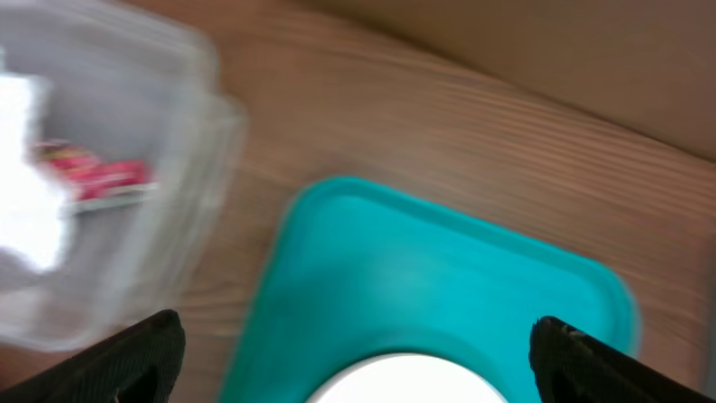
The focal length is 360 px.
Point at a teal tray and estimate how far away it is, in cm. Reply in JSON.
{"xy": [398, 278], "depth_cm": 30.8}
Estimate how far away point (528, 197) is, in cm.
33.5
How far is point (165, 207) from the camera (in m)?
0.295
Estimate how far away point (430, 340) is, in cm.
30.2
